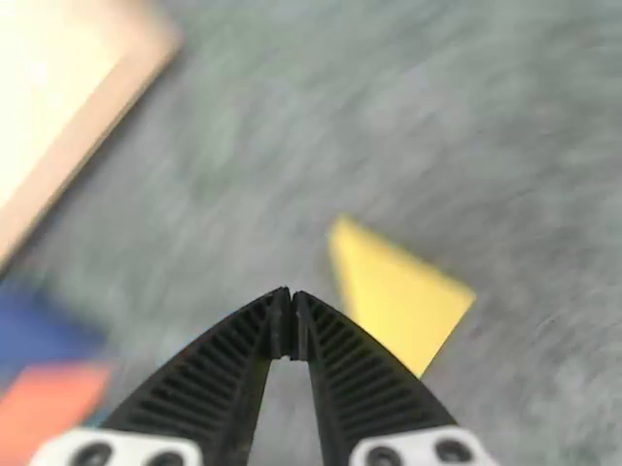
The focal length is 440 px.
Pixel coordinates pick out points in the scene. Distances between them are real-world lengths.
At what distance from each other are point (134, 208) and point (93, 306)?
4.5 centimetres

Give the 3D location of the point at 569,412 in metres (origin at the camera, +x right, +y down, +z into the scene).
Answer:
(0.135, 0.095, 0.227)

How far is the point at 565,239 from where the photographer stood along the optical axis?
19.7 cm

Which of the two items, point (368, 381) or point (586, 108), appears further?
point (586, 108)

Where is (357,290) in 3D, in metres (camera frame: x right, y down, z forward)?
(0.021, 0.026, 0.185)

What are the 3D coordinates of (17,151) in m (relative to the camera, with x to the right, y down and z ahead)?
(-0.102, -0.027, 0.156)

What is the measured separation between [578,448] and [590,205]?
0.14 metres

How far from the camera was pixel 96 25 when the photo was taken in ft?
0.48

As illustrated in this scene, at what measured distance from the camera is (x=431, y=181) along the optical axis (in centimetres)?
18.0

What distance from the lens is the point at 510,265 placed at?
0.647 ft

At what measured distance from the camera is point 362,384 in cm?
9.1

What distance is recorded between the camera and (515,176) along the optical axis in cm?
18.5

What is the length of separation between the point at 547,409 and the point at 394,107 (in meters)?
0.17

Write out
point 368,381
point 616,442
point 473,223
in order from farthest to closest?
point 616,442, point 473,223, point 368,381

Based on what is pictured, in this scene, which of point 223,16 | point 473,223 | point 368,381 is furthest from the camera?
point 473,223

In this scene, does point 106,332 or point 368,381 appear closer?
point 368,381

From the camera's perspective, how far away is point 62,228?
167 mm

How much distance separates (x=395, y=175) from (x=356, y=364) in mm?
99

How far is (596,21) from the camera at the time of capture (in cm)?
17.0

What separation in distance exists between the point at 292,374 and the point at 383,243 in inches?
2.83

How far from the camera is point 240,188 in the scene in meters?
0.17

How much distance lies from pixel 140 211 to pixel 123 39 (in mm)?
60

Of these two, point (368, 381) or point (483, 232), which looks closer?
point (368, 381)
